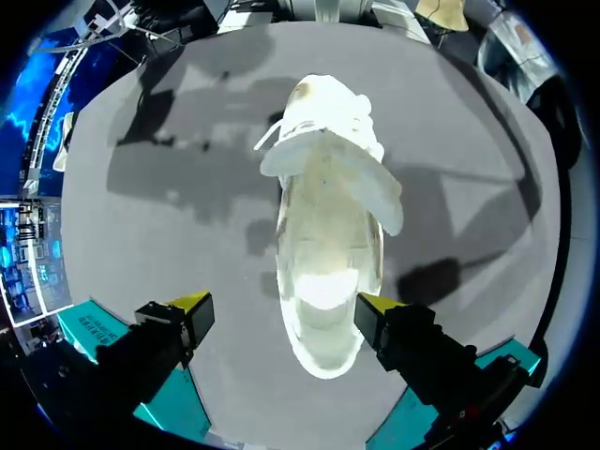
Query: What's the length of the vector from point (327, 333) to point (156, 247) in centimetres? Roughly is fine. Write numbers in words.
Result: twenty-seven centimetres
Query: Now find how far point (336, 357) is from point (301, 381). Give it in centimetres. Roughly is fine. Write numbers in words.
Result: nineteen centimetres
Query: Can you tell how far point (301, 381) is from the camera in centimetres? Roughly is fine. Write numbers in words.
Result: twenty-four centimetres
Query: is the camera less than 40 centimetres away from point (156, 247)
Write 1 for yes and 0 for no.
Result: 1
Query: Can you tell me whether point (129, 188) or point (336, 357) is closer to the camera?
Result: point (336, 357)
